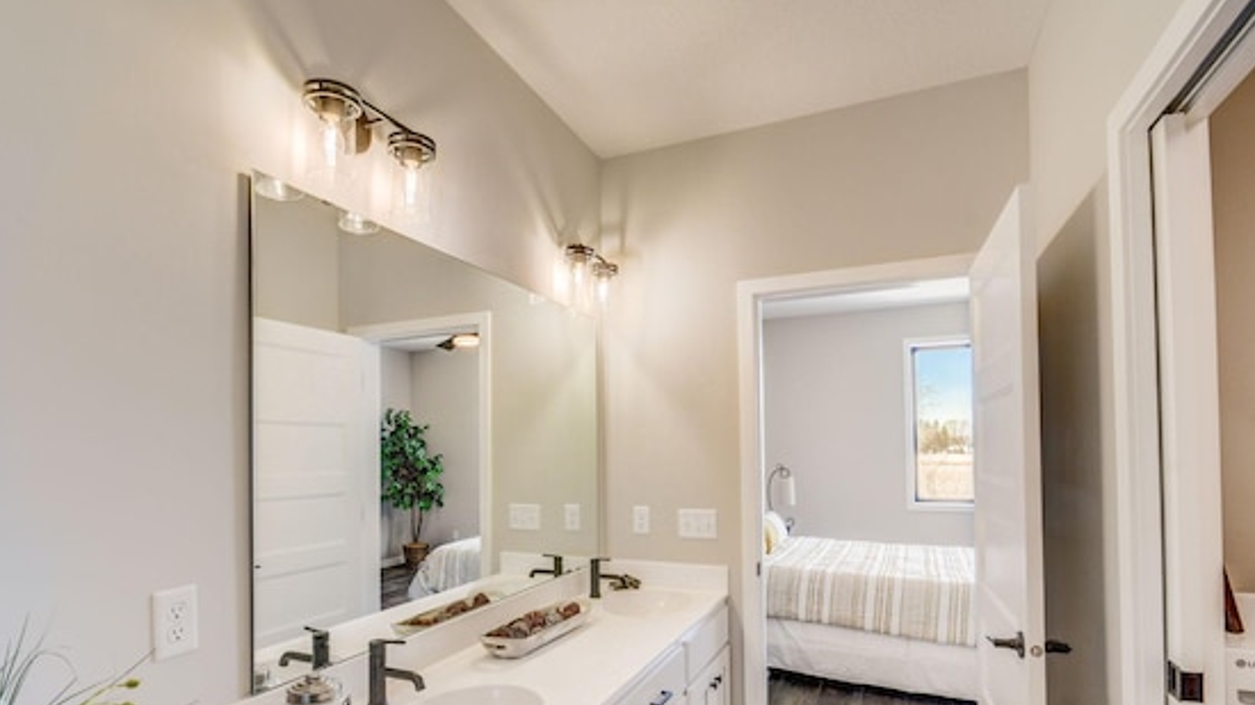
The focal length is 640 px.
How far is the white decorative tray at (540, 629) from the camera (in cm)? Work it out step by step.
Endpoints: (488, 652), (583, 603)
True size: about 31.5 cm
Size in the image = sqrt((583 - 488)^2 + (652 - 603)^2) = 107 px
Depth = focal length * true size / size in the image = 640 * 31.5 / 107 = 188.4 cm
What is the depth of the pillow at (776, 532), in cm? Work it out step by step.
Endpoints: (769, 510), (771, 555)
True size: about 31.6 cm
Size in the image = sqrt((771 - 769)^2 + (555 - 510)^2) = 45 px
Depth = focal length * true size / size in the image = 640 * 31.6 / 45 = 449.4 cm
